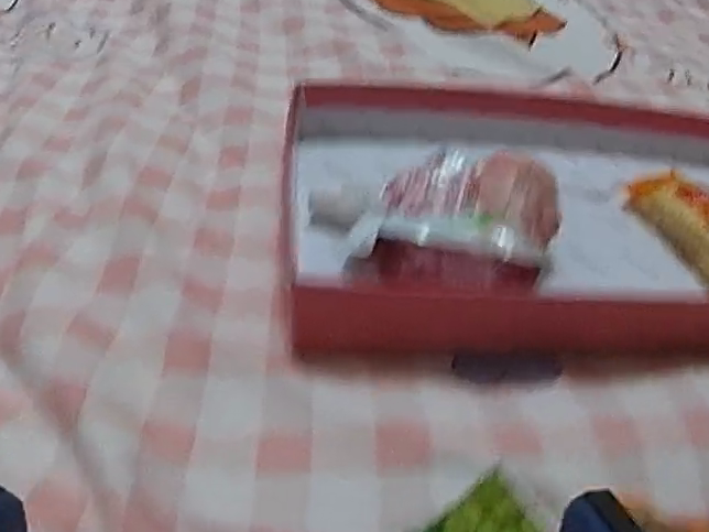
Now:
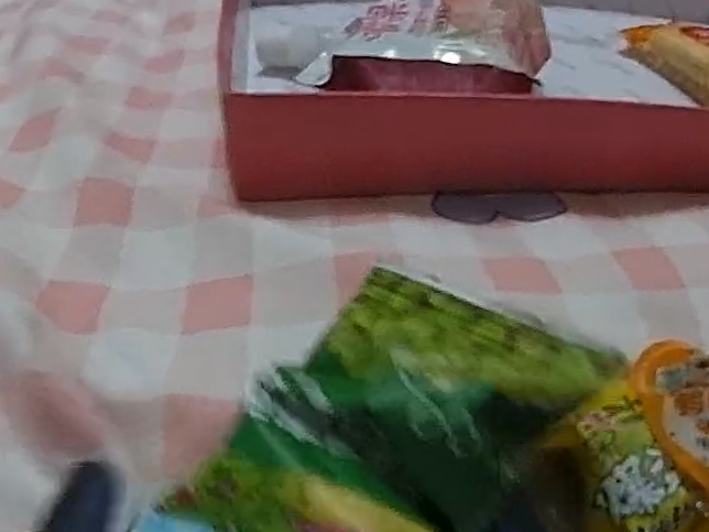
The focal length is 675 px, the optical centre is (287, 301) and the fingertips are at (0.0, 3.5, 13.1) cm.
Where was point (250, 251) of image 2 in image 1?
[309, 410]
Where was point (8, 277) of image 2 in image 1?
[112, 415]
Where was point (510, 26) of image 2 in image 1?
[528, 210]
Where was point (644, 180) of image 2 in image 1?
[628, 348]
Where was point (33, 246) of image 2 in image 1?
[131, 390]
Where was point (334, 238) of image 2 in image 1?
[374, 404]
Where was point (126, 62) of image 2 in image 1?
[190, 197]
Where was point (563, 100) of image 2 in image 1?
[565, 298]
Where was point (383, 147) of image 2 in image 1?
[418, 326]
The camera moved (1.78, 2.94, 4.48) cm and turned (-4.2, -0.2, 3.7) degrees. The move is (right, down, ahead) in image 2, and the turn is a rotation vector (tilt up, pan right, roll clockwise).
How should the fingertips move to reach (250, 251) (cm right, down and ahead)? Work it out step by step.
Same point in image 1: (309, 410)
Lens distortion: small
With the camera's turn undone = (309, 410) rotated by (4.2, 0.2, -3.7) degrees = (316, 358)
Disparity in y = 358 - 251 = 107 px
Pixels from centre = 358 - 301 = 57 px
Depth = (focal length * move down - pixels from centre * move ahead) / disparity = (675 * 2.94 - 57 * 4.48) / 107 = (1984.5 - 255.36) / 107 = 1729.14 / 107 = 16.2 cm
Right of the camera = (x - centre x) * depth / focal length = (250 - 287) * 16.2 / 675 = -0.9 cm
Down from the camera = (y - centre y) * depth / focal length = (251 - 301) * 16.2 / 675 = -1.2 cm
From the fingertips = (right, down, depth) - fingertips = (-0.9, -1.2, 16.2) - (0.0, 3.5, 13.1) = (-0.9, -4.7, 3.1) cm
Would the fingertips close on that exact spot? no
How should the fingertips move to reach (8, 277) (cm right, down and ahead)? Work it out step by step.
Same point in image 1: (112, 415)
Lens distortion: too large to triangulate
Estimated depth: about 14.5 cm
Right of the camera: about -6.4 cm
Down from the camera: about -0.6 cm
From the fingertips = (right, down, depth) - fingertips = (-6.4, -0.6, 14.5) - (0.0, 3.5, 13.1) = (-6.4, -4.1, 1.4) cm
Would the fingertips close on that exact spot? no
